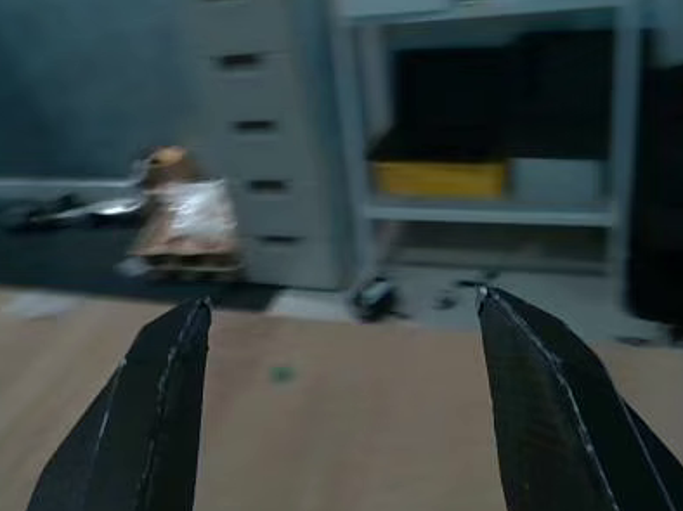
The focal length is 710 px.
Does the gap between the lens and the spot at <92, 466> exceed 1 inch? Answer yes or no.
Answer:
Yes.
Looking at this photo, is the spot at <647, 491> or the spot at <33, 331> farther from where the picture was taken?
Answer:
spot at <33, 331>
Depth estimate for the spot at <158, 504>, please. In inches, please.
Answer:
2.7
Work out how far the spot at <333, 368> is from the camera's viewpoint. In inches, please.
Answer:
17.6
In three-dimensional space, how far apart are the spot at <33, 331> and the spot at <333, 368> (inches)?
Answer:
10.1
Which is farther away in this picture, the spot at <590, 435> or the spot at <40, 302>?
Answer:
spot at <40, 302>
